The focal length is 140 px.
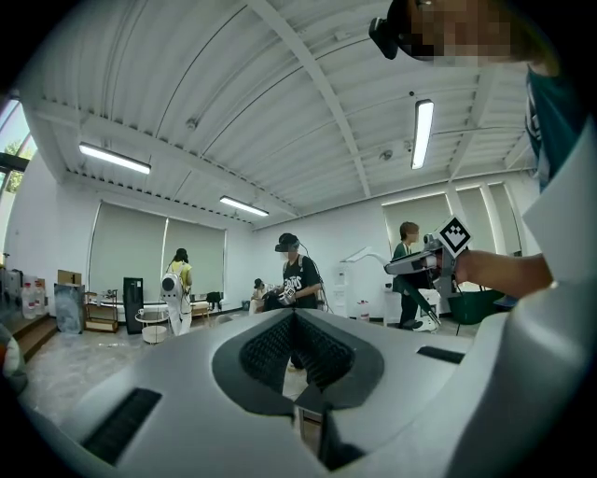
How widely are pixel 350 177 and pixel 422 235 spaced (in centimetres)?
212.0

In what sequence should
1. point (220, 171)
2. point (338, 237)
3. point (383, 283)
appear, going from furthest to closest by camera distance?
1. point (338, 237)
2. point (383, 283)
3. point (220, 171)

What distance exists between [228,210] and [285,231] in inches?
74.57

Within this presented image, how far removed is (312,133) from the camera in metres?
1.654

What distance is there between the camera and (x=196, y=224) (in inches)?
144.45

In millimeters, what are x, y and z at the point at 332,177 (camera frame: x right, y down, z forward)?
(702, -1243, 2692)

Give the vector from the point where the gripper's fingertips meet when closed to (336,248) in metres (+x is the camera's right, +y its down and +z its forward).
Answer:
(0.972, 0.204, 3.422)

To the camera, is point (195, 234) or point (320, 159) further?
point (195, 234)

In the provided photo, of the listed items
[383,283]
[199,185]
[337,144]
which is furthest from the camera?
[383,283]

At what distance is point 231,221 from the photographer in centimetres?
458.3

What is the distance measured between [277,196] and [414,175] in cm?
326.1

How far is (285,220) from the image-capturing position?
437.2cm

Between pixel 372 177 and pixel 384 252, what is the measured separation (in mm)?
1692

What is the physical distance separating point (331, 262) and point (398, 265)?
3384 mm

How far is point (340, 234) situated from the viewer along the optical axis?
3525 mm

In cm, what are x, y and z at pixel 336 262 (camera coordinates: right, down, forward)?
(97.1, 61.1, 347.9)

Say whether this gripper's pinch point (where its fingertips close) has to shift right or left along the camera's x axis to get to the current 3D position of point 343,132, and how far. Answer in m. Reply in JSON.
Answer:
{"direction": "right", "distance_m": 0.539}

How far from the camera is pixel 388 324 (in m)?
2.149

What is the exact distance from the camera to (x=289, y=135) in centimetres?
167.3

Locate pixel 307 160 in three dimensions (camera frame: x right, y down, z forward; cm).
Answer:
(15.6, -131.9, 217.5)

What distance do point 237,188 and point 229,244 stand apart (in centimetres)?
254.3

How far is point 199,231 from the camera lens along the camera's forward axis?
12.212 ft

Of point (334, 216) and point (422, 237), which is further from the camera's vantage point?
point (334, 216)

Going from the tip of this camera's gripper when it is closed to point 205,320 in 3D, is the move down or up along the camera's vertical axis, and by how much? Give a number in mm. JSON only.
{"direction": "down", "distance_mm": 2102}

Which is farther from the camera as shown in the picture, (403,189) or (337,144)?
(403,189)

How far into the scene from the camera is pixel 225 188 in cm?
277.3

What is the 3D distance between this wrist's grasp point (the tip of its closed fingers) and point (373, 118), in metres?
2.252
